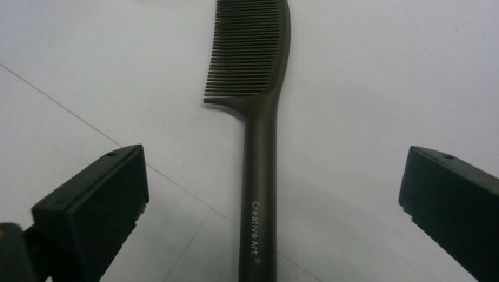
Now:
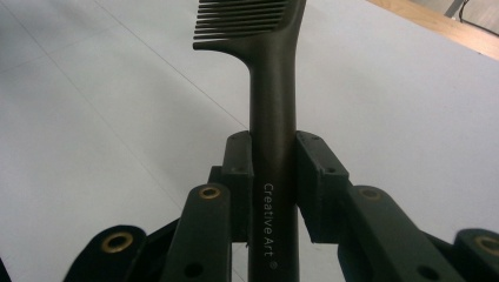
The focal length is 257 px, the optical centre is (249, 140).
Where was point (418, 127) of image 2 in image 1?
[377, 75]
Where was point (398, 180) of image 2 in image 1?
[347, 176]
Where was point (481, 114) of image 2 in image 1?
[475, 27]
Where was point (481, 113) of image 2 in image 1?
[475, 25]
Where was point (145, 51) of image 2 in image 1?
out of view
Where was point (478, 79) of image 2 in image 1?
out of view
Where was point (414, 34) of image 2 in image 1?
out of view
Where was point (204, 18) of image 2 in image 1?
moved
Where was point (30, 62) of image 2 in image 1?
out of view
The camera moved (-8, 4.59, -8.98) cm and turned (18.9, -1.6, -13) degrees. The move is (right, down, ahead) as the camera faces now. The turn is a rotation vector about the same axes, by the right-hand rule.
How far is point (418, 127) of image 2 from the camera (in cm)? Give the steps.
Match in image 1: (377, 75)
Lens distortion: small
Without the rotation = (377, 75) rotated by (-18.9, 1.6, 13) degrees = (387, 191)
Disparity in y = 191 − 127 = 64 px
Pixels from centre = 191 − 140 = 51 px
Depth = (focal length × move down − pixels from centre × move ahead) / disparity = (257 × 4.59 − 51 × (-8.98)) / 64 = (1179.63 − (-457.98)) / 64 = 1637.61 / 64 = 25.6 cm
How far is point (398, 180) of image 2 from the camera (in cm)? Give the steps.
Match in image 1: (347, 176)
Lens distortion: small
Without the rotation = (347, 176) rotated by (-18.9, 1.6, 13) degrees = (346, 297)
Disparity in y = 297 − 180 = 117 px
Pixels from centre = 297 − 140 = 157 px
Depth = (focal length × move down − pixels from centre × move ahead) / disparity = (257 × 4.59 − 157 × (-8.98)) / 117 = (1179.63 − (-1409.86)) / 117 = 2589.49 / 117 = 22.1 cm
